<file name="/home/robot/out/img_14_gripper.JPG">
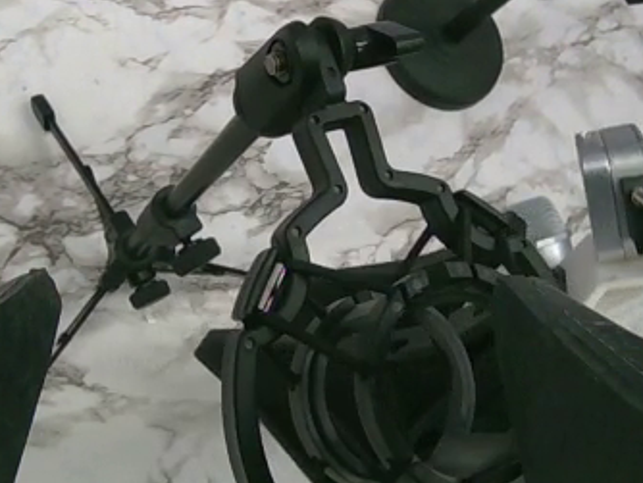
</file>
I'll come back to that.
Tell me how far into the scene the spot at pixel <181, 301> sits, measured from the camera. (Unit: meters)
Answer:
0.464m
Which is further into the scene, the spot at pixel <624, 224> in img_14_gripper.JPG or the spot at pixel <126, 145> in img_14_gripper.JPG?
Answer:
the spot at pixel <126, 145> in img_14_gripper.JPG
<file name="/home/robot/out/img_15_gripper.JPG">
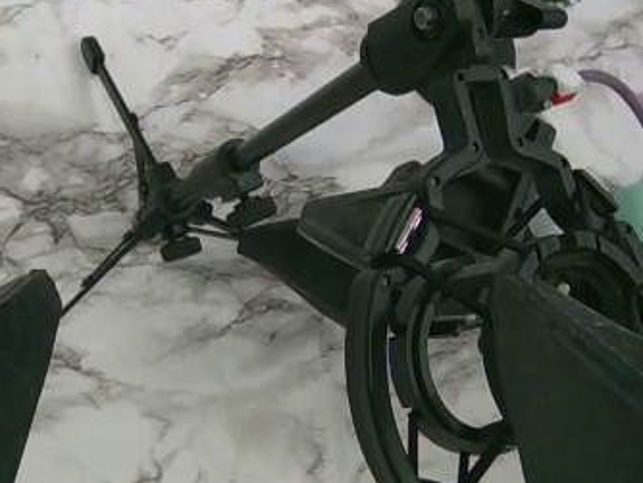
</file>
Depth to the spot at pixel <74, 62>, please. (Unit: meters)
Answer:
0.442m
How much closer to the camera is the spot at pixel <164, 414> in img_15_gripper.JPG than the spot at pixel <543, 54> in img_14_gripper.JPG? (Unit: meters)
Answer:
0.198m
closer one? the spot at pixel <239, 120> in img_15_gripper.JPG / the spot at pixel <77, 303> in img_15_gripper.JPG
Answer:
the spot at pixel <77, 303> in img_15_gripper.JPG
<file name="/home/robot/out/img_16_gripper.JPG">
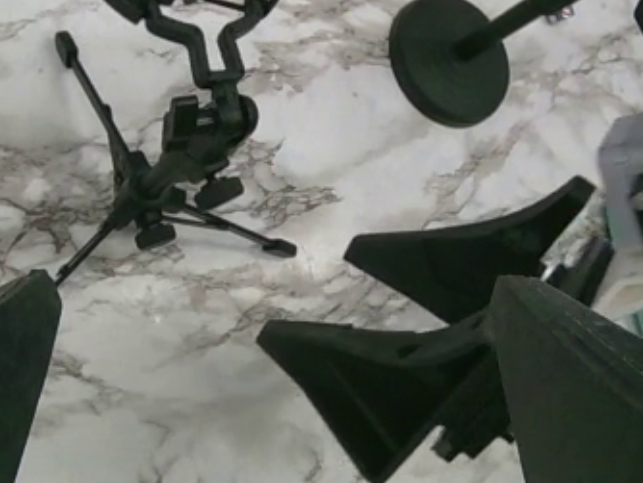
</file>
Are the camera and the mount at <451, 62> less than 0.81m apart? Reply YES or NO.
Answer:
YES
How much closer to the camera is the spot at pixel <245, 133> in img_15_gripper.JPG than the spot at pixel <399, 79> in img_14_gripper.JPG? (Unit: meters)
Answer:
0.074m
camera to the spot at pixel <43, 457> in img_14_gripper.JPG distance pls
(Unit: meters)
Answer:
0.414m
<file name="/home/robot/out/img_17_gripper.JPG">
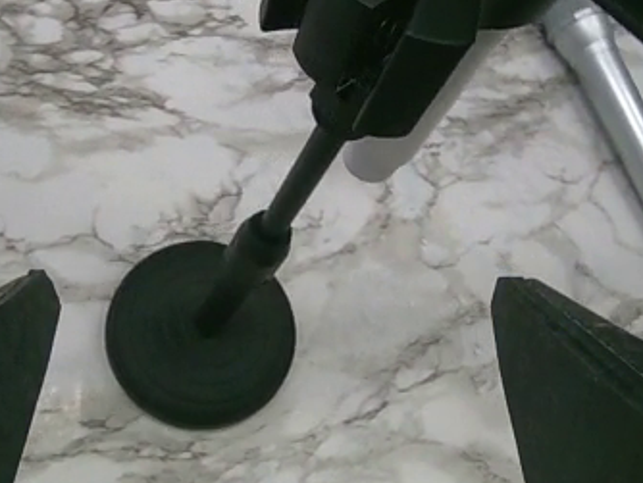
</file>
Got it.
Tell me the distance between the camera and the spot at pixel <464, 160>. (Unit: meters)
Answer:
0.541m
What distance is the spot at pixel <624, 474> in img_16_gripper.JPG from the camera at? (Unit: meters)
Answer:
0.092m
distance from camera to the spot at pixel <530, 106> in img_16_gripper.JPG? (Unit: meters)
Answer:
0.633m
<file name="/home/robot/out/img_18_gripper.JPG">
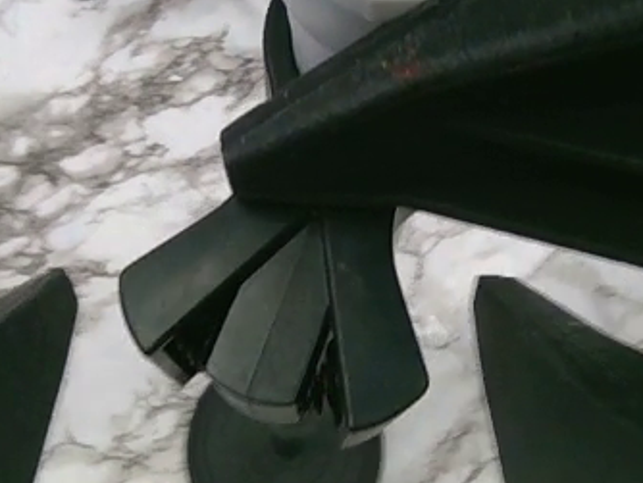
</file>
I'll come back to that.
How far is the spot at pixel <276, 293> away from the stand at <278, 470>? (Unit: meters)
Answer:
0.313m
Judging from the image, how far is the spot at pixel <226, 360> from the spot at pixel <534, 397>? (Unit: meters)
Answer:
0.048m
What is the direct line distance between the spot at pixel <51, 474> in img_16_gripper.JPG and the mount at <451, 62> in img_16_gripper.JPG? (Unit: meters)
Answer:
0.398m
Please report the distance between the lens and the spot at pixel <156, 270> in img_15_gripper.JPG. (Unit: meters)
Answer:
0.448m
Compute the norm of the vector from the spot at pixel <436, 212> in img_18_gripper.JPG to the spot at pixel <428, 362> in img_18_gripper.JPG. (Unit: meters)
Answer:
0.346m
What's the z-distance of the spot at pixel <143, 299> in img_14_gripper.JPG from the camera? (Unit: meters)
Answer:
0.412m
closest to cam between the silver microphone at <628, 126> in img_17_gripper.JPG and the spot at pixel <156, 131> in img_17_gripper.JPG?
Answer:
the spot at pixel <156, 131> in img_17_gripper.JPG
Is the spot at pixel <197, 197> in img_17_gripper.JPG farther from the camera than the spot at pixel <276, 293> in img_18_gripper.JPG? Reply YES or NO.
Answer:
YES
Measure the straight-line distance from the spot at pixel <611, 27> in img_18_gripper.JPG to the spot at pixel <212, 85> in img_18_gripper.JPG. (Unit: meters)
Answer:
0.463m
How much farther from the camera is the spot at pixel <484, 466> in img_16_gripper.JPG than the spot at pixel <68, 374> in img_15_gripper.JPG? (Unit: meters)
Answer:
0.129m
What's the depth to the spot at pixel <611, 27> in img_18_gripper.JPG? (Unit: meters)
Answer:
0.074m
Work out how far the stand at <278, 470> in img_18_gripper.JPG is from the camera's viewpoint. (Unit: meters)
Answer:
0.413m
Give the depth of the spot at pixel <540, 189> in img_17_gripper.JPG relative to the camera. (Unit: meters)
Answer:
0.550m
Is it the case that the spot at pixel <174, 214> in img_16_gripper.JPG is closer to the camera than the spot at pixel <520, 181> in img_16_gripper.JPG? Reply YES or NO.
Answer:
YES
